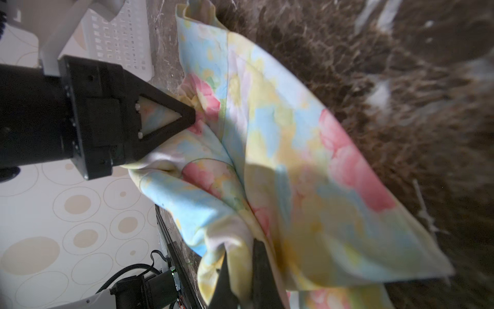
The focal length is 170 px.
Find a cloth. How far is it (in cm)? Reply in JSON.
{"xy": [265, 173], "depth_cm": 11.2}
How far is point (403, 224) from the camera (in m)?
0.067
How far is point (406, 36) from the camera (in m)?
0.061
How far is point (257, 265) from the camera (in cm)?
7.5
